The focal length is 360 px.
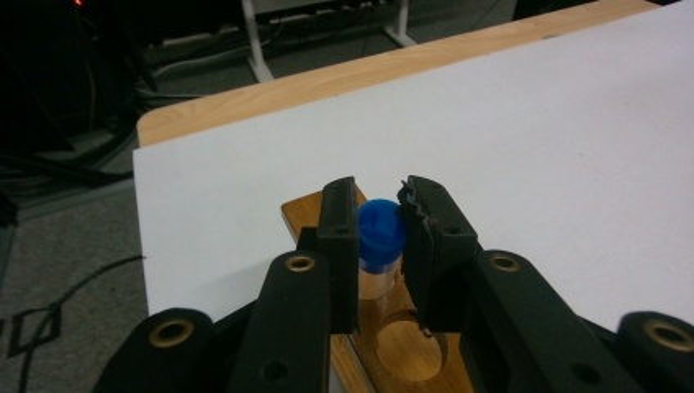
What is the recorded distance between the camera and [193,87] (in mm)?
1587

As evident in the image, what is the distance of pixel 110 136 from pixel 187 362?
1559 millimetres

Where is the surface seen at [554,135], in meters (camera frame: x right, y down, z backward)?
(0.188, -0.057, -0.321)

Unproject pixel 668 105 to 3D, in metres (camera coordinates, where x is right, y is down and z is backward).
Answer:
(0.319, -0.091, -0.351)

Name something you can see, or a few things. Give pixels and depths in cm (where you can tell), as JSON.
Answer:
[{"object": "blue cap", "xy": [380, 234], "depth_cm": 9.0}, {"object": "wooden tube rack", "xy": [405, 347]}]

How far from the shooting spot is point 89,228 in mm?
1056

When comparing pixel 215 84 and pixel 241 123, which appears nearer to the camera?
pixel 241 123

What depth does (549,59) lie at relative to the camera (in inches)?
16.47

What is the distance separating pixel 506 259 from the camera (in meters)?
0.07

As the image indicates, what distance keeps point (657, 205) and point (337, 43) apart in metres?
1.78

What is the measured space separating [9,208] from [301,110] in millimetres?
1212

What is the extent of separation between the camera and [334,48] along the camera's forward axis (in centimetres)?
178.9

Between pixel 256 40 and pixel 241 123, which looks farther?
pixel 256 40

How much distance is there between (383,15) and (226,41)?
35.85 inches

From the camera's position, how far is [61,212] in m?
1.11

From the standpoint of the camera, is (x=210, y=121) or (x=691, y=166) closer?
(x=691, y=166)

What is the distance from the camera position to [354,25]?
1982mm

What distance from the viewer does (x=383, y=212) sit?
3.68 inches
